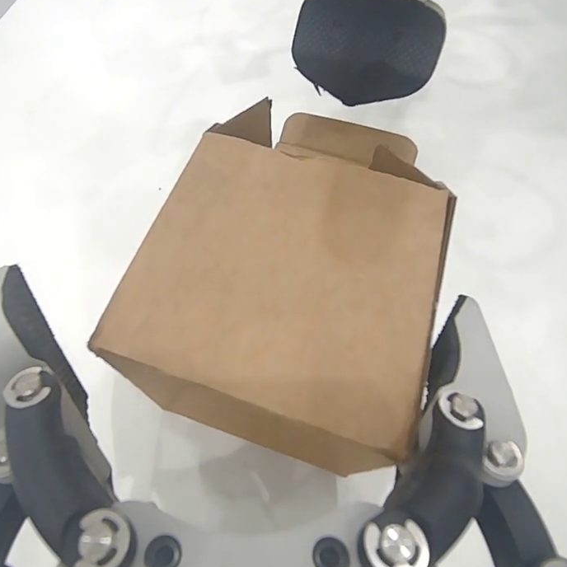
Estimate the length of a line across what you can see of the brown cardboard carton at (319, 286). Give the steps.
True size: about 8.0 cm
Opposite edges: (153, 223), (432, 329)
Size in pixels = sqrt((432 - 153)^2 + (329 - 223)^2) = 298 px
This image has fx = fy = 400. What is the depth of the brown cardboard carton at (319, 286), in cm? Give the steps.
Distance = focal length * true size / size in pixels = 400 * 8.0 / 298 = 10.7 cm
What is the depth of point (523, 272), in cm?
19.3
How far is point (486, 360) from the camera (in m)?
0.10
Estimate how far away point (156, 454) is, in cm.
15.9
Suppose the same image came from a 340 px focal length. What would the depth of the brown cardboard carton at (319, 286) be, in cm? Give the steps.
Distance = focal length * true size / size in pixels = 340 * 8.0 / 298 = 9.1 cm
